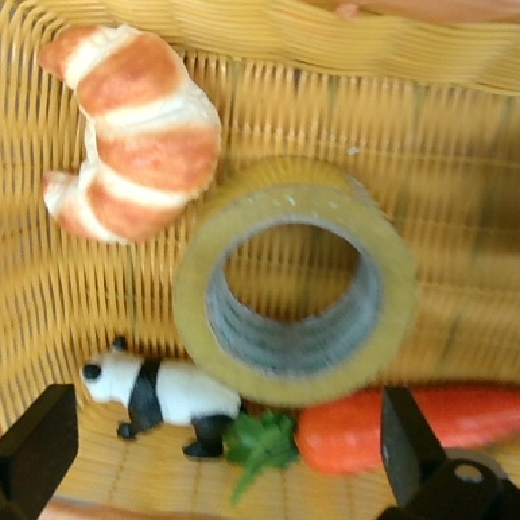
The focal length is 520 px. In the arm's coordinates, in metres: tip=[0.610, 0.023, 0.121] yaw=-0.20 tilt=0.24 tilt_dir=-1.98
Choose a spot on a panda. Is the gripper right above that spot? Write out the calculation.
Panda: pixel (165, 391)
Where the gripper would land: (253, 259)
Error right in the picture ≈ -0.049 m
Error up in the picture ≈ -0.067 m
Picture right, in the arm's axes = (cos(yaw), sin(yaw)) = (cos(-0.20), sin(-0.20)) = (0.980, -0.199)
Picture up, in the arm's axes = (-sin(yaw), cos(yaw)) = (0.199, 0.980)
Move = error right * picture right + error up * picture up = -0.049 * (0.980, -0.199) + (-0.067) * (0.199, 0.980) = (-0.061, -0.056) m
Goal = tip + move = (0.610, 0.023) + (-0.061, -0.056) = (0.549, -0.033) m
Distance to move = sqrt((-0.061)^2 + (-0.056)^2) = 0.083 m
Lined up (within 0.02 m)? 0.083 >= 0.02, so no
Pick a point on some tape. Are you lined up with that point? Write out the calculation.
Tape: pixel (399, 282)
Where the gripper would land: (253, 259)
Error right in the picture ≈ 0.067 m
Error up in the picture ≈ 0.010 m (measured in the arm's xy plane; from this camera angle, the point appears below the landing spot)
Picture right, in the arm's axes = (cos(yaw), sin(yaw)) = (cos(-0.20), sin(-0.20)) = (0.980, -0.199)
Picture up, in the arm's axes = (-sin(yaw), cos(yaw)) = (0.199, 0.980)
Move = error right * picture right + error up * picture up = 0.067 * (0.980, -0.199) + 0.010 * (0.199, 0.980) = (0.068, -0.004) m
Goal = tip + move = (0.610, 0.023) + (0.068, -0.004) = (0.678, 0.019) m
Distance to move = sqrt(0.068^2 + (-0.004)^2) = 0.068 m
Lined up (within 0.02 m)? 0.068 >= 0.02, so no
